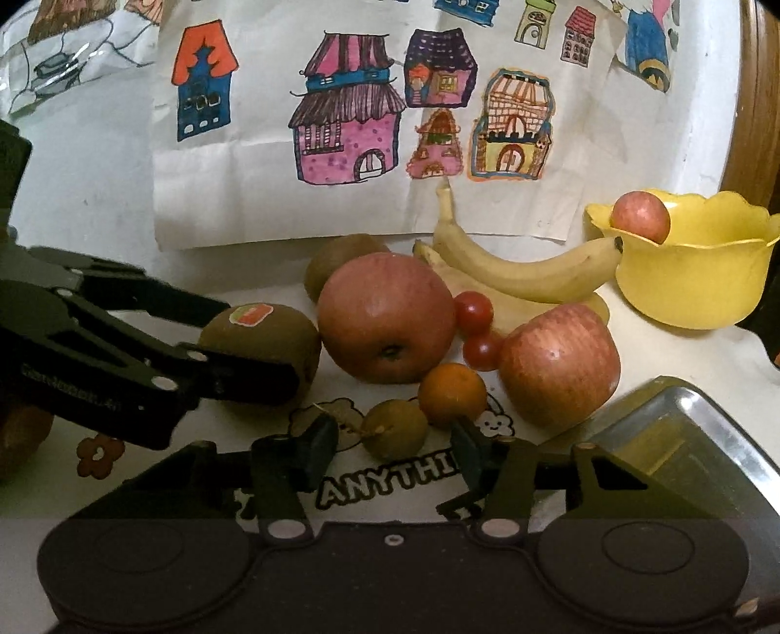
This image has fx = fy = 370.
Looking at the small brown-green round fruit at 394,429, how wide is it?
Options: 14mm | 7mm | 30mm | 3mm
30mm
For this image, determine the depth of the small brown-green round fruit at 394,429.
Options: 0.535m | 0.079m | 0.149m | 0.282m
0.149m
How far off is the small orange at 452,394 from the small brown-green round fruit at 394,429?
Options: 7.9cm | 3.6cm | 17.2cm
3.6cm
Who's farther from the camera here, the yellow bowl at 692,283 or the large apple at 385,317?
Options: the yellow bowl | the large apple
the yellow bowl
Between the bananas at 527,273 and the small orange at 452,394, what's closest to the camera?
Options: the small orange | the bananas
the small orange
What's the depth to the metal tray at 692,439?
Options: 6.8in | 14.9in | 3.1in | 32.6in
6.8in
